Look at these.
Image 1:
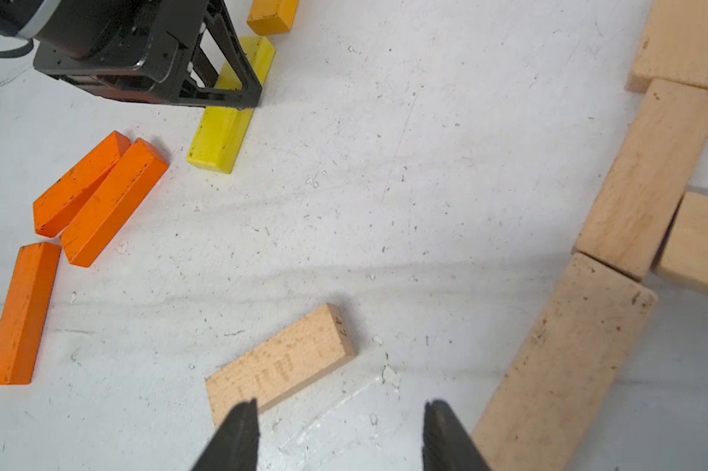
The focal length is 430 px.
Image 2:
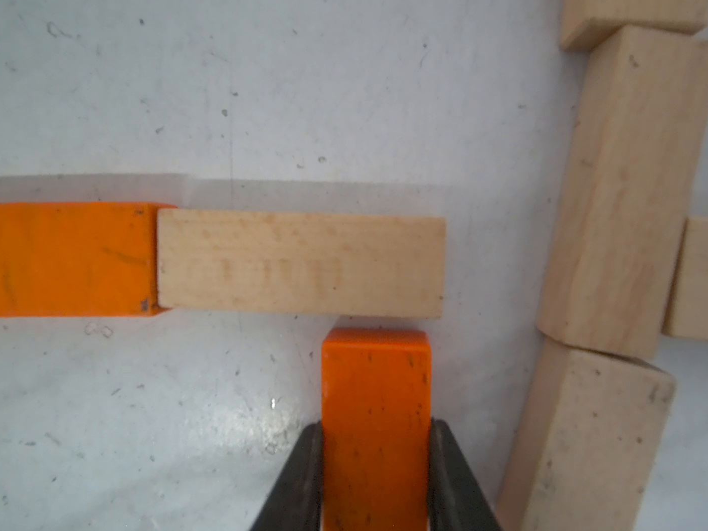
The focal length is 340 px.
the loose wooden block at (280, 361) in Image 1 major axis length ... 0.077 metres.
